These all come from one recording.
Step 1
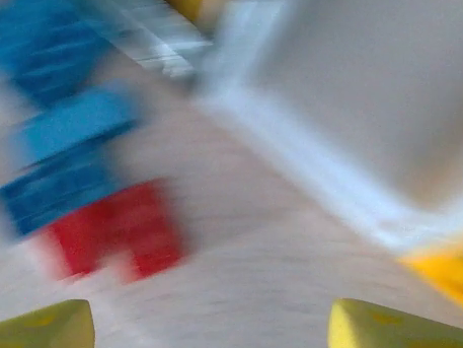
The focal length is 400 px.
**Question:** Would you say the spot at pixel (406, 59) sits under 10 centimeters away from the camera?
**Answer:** no

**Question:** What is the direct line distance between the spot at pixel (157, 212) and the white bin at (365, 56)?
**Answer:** 14.1 centimeters

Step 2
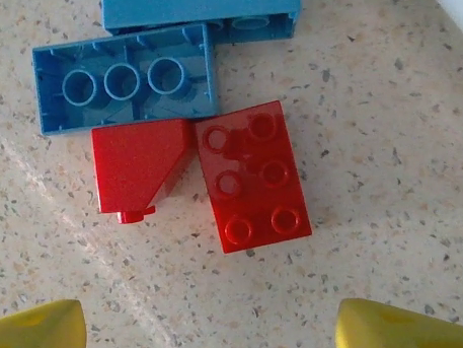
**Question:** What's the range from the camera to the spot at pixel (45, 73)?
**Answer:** 13.9 centimeters

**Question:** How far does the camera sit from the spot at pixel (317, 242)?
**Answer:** 15.7 centimeters

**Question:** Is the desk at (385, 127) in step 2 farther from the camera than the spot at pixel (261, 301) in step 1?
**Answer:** no

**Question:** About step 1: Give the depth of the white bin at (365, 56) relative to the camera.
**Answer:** 22.1 centimeters

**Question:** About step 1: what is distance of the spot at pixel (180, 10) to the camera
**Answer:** 21.4 centimeters

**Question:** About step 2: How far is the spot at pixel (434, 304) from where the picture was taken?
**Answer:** 15.6 centimeters

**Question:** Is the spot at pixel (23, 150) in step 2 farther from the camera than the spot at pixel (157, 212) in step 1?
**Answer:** no

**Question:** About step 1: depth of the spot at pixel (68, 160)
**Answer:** 20.6 centimeters

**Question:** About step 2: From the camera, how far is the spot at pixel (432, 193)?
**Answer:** 15.3 centimeters

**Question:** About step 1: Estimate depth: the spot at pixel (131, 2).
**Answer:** 20.7 centimeters

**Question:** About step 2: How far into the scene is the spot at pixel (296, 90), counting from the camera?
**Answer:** 15.4 centimeters

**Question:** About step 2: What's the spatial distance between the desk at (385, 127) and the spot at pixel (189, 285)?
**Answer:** 9.8 centimeters

